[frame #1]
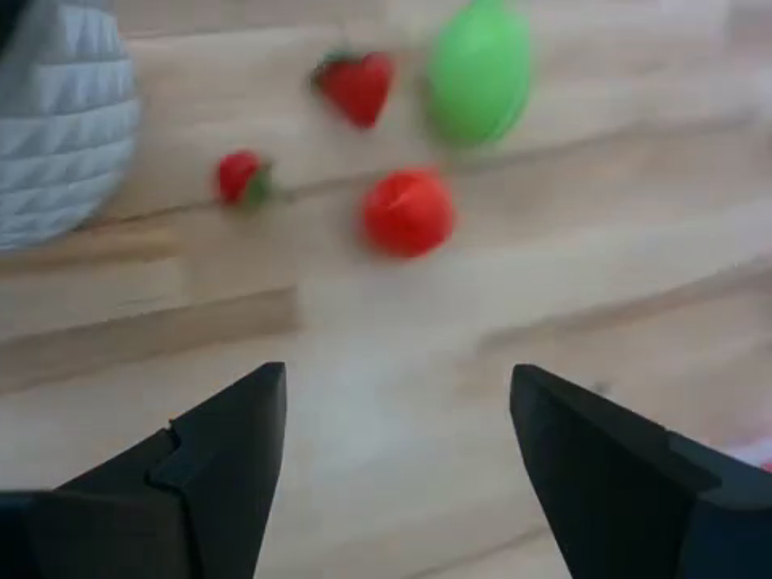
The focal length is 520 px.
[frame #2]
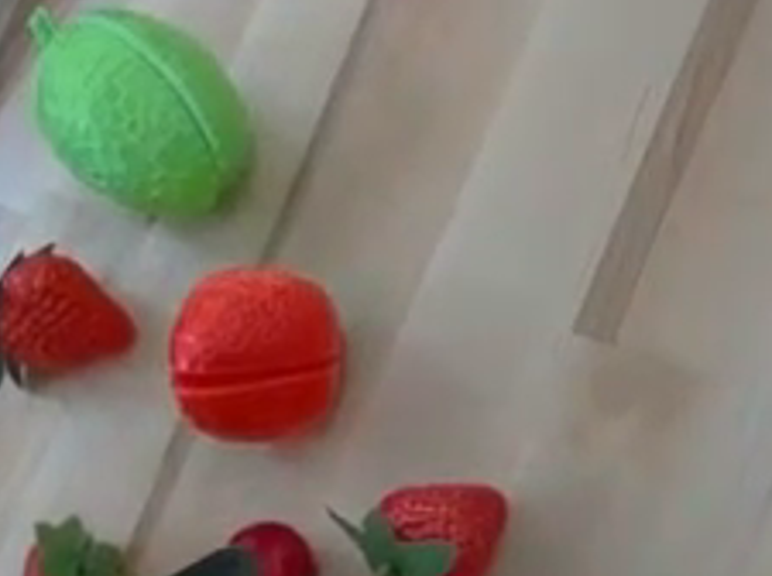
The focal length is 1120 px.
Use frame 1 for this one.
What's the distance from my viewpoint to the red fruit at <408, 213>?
9 inches
